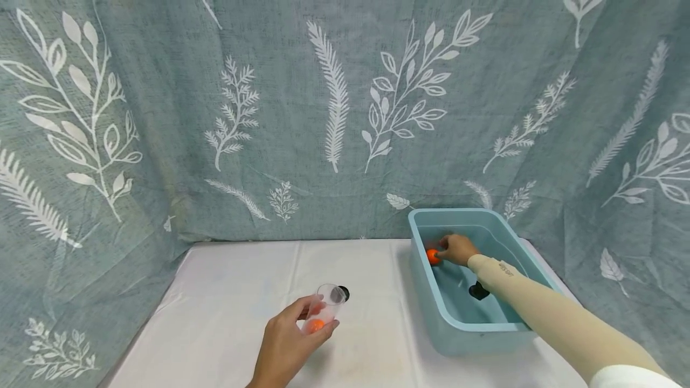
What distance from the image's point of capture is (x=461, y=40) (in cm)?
47.3

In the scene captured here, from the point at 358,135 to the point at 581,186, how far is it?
0.558m

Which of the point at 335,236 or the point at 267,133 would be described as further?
the point at 335,236

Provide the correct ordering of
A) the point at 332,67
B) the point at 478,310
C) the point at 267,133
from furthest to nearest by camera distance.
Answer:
the point at 478,310 > the point at 267,133 > the point at 332,67

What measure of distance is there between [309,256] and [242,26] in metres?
0.574

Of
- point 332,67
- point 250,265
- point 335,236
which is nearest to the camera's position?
point 332,67

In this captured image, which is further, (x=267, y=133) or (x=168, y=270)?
(x=168, y=270)

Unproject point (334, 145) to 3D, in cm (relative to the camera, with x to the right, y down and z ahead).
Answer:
(-4.9, -11.5, 57.7)

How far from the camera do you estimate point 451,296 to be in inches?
25.89

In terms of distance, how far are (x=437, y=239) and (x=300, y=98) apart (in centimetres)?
50.6

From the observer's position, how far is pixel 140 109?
49.9cm

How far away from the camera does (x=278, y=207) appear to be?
0.684 meters

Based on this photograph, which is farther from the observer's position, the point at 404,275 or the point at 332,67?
the point at 404,275

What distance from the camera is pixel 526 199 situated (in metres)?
0.736

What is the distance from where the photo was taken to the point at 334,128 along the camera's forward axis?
55.3 cm

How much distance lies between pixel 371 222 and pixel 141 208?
1.695ft

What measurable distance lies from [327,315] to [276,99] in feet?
1.498

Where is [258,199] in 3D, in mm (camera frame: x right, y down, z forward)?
(-245, 17, 665)

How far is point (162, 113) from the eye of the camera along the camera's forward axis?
0.525 m

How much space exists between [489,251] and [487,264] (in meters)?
0.196

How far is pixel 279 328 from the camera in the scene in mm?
383

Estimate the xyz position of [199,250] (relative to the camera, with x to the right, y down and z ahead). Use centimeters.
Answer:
(-43.1, 17.5, 72.9)

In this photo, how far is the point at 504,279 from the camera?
45.7 centimetres
